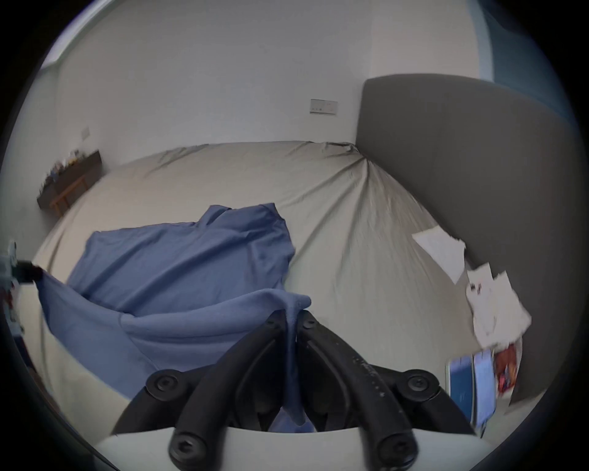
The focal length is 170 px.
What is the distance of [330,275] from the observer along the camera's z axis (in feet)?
0.997

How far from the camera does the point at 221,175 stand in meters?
0.608

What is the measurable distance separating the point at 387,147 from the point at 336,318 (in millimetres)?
804

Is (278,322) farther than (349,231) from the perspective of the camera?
No

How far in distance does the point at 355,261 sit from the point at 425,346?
212 mm

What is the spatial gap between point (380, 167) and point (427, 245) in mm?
564

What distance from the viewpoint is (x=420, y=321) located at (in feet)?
0.758

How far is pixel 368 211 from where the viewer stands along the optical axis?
1.518ft

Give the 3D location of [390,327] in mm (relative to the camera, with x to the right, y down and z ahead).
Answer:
(155, 148, 228)

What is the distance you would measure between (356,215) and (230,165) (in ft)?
1.863

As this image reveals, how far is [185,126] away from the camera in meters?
0.887

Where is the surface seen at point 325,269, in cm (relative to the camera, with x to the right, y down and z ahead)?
(5.6, 6.2, 31.3)

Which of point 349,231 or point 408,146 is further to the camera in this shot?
point 408,146

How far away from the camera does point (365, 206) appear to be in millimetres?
483

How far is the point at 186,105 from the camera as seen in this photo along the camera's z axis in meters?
0.788

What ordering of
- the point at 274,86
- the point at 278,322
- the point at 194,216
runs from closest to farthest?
the point at 278,322, the point at 194,216, the point at 274,86

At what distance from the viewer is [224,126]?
941 millimetres

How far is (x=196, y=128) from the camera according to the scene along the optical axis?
0.913 meters

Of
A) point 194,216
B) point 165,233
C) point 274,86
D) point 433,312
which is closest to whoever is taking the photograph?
point 433,312

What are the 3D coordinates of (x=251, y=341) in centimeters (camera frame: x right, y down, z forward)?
(-2.0, 4.9, 7.0)

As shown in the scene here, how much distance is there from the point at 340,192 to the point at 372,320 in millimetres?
399

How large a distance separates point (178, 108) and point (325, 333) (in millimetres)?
1401

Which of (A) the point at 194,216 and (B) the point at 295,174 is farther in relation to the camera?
(B) the point at 295,174
